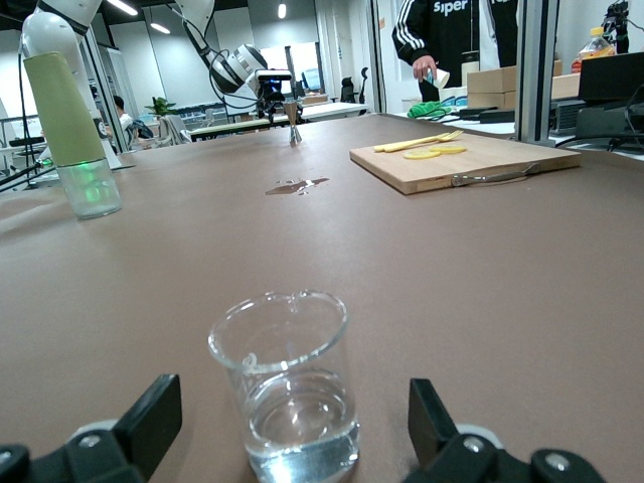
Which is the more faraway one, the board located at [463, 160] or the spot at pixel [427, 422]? The board located at [463, 160] sits farther back.
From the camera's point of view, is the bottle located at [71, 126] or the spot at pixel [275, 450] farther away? The bottle located at [71, 126] is deeper.
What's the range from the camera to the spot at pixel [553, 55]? 614 millimeters.
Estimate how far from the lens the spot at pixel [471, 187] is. Close to 469 millimeters.
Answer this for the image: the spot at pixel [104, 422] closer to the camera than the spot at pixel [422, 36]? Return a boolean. True
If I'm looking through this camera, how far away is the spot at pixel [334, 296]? Its depth is about 266 millimeters.
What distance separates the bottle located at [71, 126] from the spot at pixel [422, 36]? roughly 1625 millimeters
